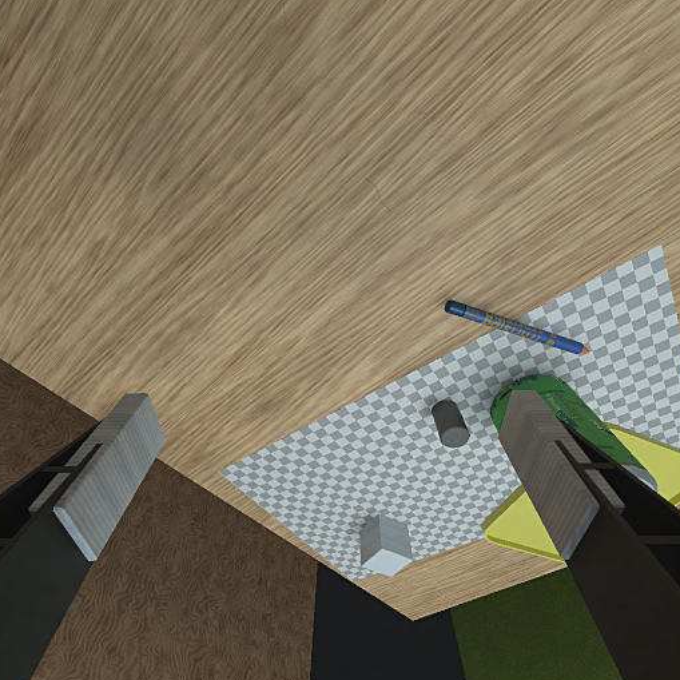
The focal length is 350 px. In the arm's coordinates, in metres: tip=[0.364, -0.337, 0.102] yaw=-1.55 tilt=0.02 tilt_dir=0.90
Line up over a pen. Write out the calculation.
Pen: pixel (515, 327)
Going straight down, the gripper lands at: (339, 256)
Offset right in the image ~ 0.141 m
Offset up in the image ~ -0.056 m
Image right, in the arm's axes = (cos(yaw), sin(yaw)) = (cos(-1.55), sin(-1.55)) = (0.021, -1.000)
Image up, in the arm's axes = (-sin(yaw), cos(yaw)) = (1.000, 0.021)
Move = offset right * image right + offset up * image up = 0.141 * (0.021, -1.000) + (-0.056) * (1.000, 0.021) = (-0.053, -0.142) m
New position = tip + move = (0.364, -0.337) + (-0.053, -0.142) = (0.311, -0.479) m
Length of the move = sqrt((-0.053)**2 + (-0.142)**2) = 0.152 m
Lined up already (within 0.02 m)? 0.152 >= 0.02, so no
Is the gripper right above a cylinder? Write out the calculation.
Cylinder: pixel (450, 424)
Going straight down, the gripper lands at: (339, 256)
Offset right in the image ~ 0.095 m
Offset up in the image ~ -0.138 m
Image right, in the arm's axes = (cos(yaw), sin(yaw)) = (cos(-1.55), sin(-1.55)) = (0.021, -1.000)
Image up, in the arm's axes = (-sin(yaw), cos(yaw)) = (1.000, 0.021)
Move = offset right * image right + offset up * image up = 0.095 * (0.021, -1.000) + (-0.138) * (1.000, 0.021) = (-0.136, -0.098) m
New position = tip + move = (0.364, -0.337) + (-0.136, -0.098) = (0.228, -0.435) m
Length of the move = sqrt((-0.136)**2 + (-0.098)**2) = 0.168 m
Lined up (within 0.02 m)? 0.168 >= 0.02, so no
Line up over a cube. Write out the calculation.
Cube: pixel (385, 545)
Going straight down, the gripper lands at: (339, 256)
Offset right in the image ~ 0.047 m
Offset up in the image ~ -0.315 m
Image right, in the arm's axes = (cos(yaw), sin(yaw)) = (cos(-1.55), sin(-1.55)) = (0.021, -1.000)
Image up, in the arm's axes = (-sin(yaw), cos(yaw)) = (1.000, 0.021)
Move = offset right * image right + offset up * image up = 0.047 * (0.021, -1.000) + (-0.315) * (1.000, 0.021) = (-0.314, -0.054) m
New position = tip + move = (0.364, -0.337) + (-0.314, -0.054) = (0.050, -0.391) m
Length of the move = sqrt((-0.314)**2 + (-0.054)**2) = 0.319 m
Lined up already (within 0.02 m)? 0.319 >= 0.02, so no
